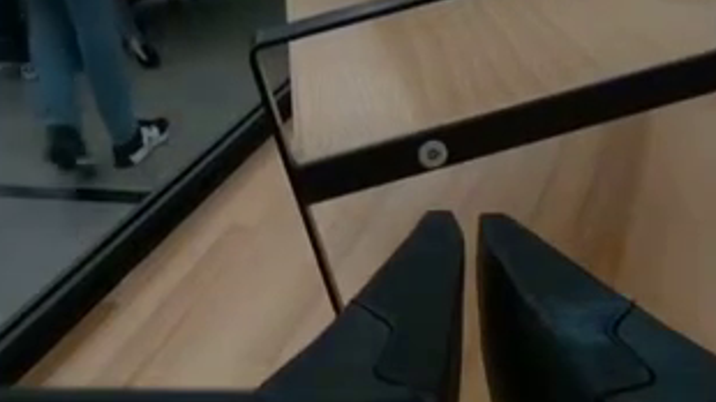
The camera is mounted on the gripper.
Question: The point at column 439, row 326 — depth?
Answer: approx. 0.07 metres

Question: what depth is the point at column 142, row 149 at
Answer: approx. 2.85 metres

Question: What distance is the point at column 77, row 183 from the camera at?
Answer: approx. 2.77 metres

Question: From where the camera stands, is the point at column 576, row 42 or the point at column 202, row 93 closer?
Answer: the point at column 576, row 42

